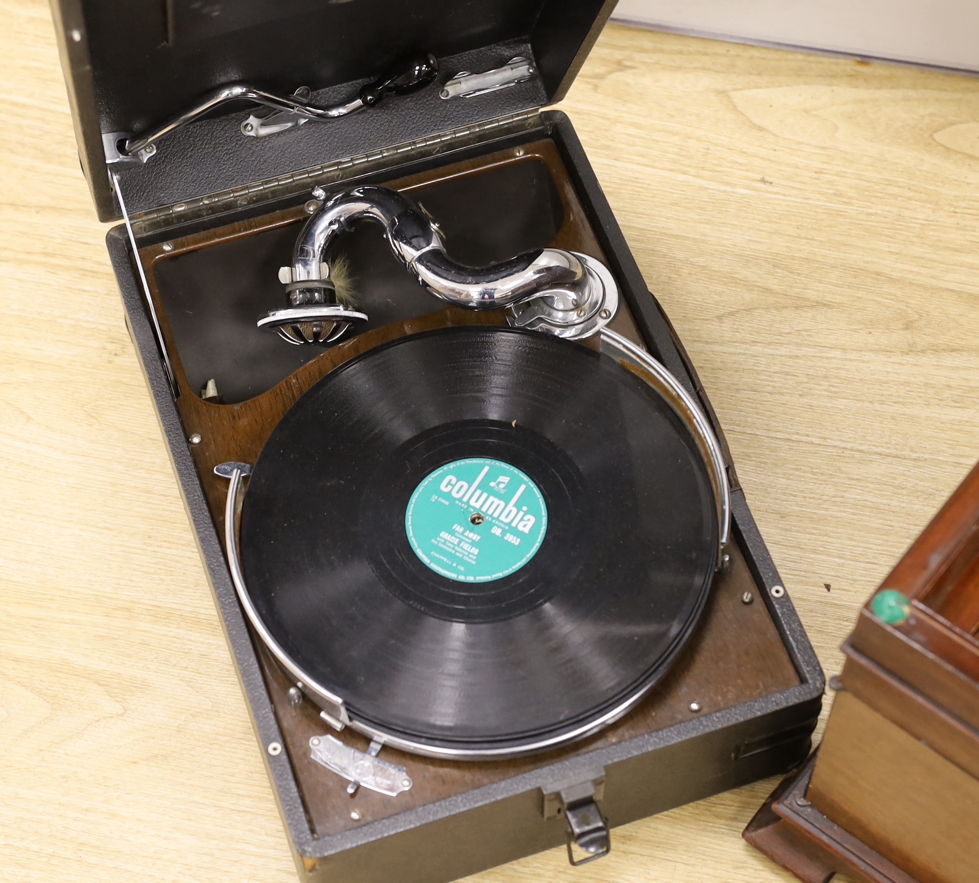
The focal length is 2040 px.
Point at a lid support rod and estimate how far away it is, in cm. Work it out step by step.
Position in the image: (146, 289)
Opposite edges: (113, 171), (177, 396)
Size in the image = √((177 − 113)² + (396 − 171)²) = 234 px
Real size ≈ 12.9 cm
Distance = focal length × real size / size in the image = 2040 × 12.9 / 234 = 112.5 cm
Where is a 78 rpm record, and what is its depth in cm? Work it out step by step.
Position in the image: (480, 538)
Opposite edges: (241, 538), (715, 542)
Size in the image = √((715 − 241)² + (542 − 538)²) = 474 px
Real size ≈ 24.6 cm
Distance = focal length × real size / size in the image = 2040 × 24.6 / 474 = 105.9 cm
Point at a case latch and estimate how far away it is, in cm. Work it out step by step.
Position in the image: (579, 814)
Opposite edges: (570, 780), (593, 861)
Size in the image = √((593 − 570)² + (861 − 780)²) = 84 px
Real size ≈ 4.1 cm
Distance = focal length × real size / size in the image = 2040 × 4.1 / 84 = 99.6 cm
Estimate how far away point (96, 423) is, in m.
1.23
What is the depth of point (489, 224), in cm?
121.9
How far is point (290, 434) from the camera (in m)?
1.09
